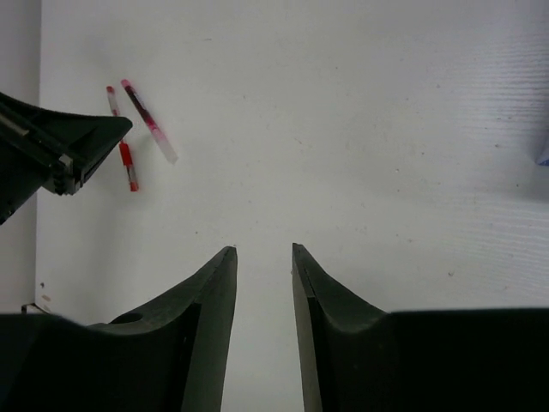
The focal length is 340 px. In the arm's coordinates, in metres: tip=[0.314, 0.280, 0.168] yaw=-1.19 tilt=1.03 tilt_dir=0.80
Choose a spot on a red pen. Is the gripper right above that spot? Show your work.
Red pen: pixel (160, 139)
Where the gripper would land: (371, 235)
Error right in the image ~ -0.246 m
Error up in the image ~ 0.109 m
Image right, in the arm's axes = (cos(yaw), sin(yaw)) = (cos(-1.19), sin(-1.19)) = (0.372, -0.928)
Image up, in the arm's axes = (-sin(yaw), cos(yaw)) = (0.928, 0.372)
Move = error right * image right + error up * image up = -0.246 * (0.372, -0.928) + 0.109 * (0.928, 0.372) = (0.010, 0.269) m
Goal = tip + move = (0.314, 0.280) + (0.010, 0.269) = (0.324, 0.549) m
Length of the move = sqrt(0.010**2 + 0.269**2) = 0.269 m
Lined up (within 0.02 m)? 0.269 >= 0.02, so no
